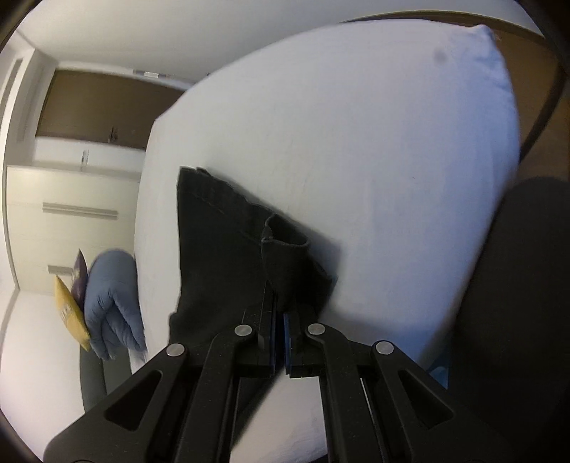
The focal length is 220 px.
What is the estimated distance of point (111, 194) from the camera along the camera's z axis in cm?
200.9

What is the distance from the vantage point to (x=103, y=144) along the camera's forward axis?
181.2 cm

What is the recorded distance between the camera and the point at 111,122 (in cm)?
178.5

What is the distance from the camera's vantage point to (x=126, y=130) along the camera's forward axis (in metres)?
1.955

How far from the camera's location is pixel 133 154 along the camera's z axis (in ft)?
6.973

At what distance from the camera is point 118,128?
1.871 metres

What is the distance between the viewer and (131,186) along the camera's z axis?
2182 millimetres

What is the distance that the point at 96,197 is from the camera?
187.1 cm

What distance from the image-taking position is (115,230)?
211.5 cm
